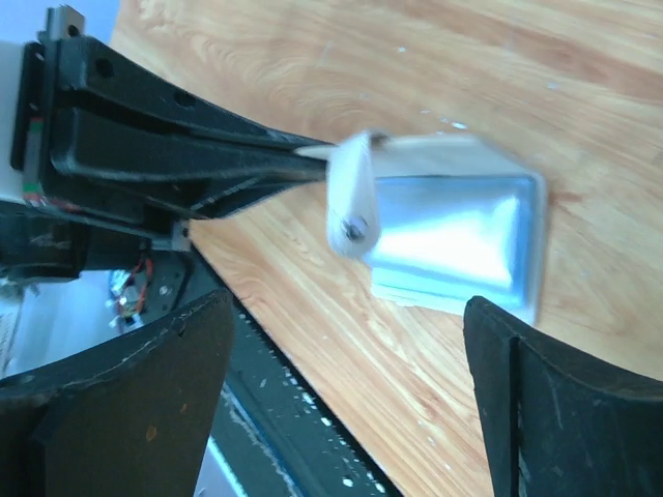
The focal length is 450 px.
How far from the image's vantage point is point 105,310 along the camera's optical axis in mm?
572

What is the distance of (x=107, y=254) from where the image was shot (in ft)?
1.51

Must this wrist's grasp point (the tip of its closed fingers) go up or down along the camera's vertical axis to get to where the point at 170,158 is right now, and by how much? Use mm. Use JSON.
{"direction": "up", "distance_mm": 54}

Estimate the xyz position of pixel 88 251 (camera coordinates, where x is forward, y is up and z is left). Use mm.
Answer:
(445, -2, 233)

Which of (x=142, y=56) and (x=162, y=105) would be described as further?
(x=142, y=56)

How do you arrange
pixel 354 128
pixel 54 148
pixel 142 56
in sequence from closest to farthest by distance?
pixel 54 148, pixel 354 128, pixel 142 56

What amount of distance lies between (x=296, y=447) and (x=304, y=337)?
8.7 centimetres

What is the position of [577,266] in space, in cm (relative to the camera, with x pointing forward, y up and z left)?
(21.2, -0.9, -12.3)

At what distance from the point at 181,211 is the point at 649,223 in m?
0.22

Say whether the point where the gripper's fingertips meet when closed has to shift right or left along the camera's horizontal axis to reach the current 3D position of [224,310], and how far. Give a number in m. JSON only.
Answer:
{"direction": "left", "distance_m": 0.039}

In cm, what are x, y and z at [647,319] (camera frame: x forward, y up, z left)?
(19.1, -3.2, -14.5)

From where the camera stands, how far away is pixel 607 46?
20.4cm

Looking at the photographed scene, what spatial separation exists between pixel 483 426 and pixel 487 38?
21.6 cm

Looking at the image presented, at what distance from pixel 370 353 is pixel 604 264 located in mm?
154

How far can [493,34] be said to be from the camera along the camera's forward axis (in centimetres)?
24.4

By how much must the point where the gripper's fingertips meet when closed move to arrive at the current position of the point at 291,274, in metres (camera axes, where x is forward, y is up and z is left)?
(0.203, -0.003, 0.036)

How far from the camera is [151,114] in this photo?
182 mm

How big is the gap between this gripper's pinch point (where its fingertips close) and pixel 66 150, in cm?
11.2

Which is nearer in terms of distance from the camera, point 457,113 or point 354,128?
point 457,113

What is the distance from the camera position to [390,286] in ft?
0.90

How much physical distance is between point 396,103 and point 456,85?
43 millimetres

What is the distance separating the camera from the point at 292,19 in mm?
357

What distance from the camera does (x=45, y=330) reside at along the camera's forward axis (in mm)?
722

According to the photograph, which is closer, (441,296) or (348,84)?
(441,296)

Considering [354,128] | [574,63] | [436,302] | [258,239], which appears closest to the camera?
[574,63]

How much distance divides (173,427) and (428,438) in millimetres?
202

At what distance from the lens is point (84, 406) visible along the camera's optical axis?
0.241 ft
